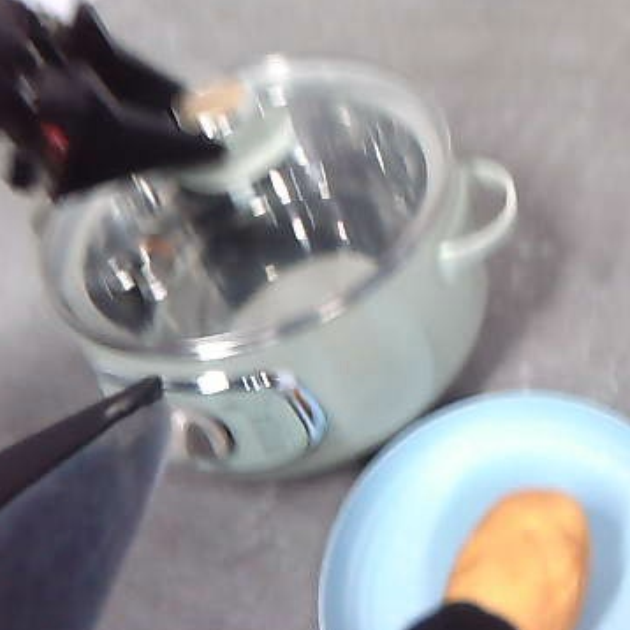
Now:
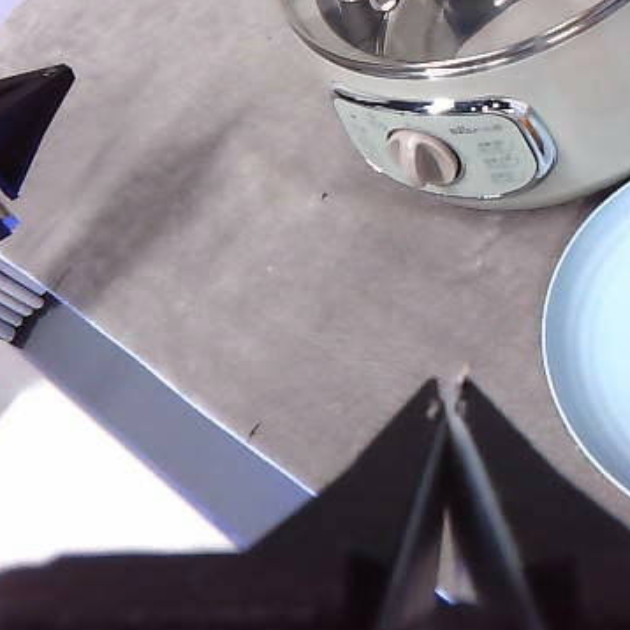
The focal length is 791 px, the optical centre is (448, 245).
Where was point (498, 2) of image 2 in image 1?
[271, 276]
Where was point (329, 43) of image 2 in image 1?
[99, 327]
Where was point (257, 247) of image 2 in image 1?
hidden
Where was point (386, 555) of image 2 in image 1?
on the gripper
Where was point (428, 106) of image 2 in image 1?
[197, 387]
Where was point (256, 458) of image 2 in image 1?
out of view
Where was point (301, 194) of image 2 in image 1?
hidden
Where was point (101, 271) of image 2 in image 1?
out of view
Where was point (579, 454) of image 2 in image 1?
out of view
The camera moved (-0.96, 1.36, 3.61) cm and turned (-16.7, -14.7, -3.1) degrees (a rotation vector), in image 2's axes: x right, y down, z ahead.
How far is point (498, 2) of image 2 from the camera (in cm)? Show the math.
Same point in image 1: (271, 276)
Lens distortion: small
With the camera's turn undone = (271, 276) rotated by (16.7, 14.7, 3.1) degrees = (481, 38)
Parallax in y = 38 - 2 = 36 px
Pixels from centre = 38 - 245 = -207 px
Depth = (focal length * move down - pixels from centre * move ahead) / parallax = (791 * 1.36 - (-207) * 3.61) / 36 = (1075.76 - (-747.27)) / 36 = 1823.03 / 36 = 50.6 cm
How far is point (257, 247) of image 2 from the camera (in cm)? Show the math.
Same point in image 1: hidden, so can't triangulate
Estimated depth: about 52.3 cm
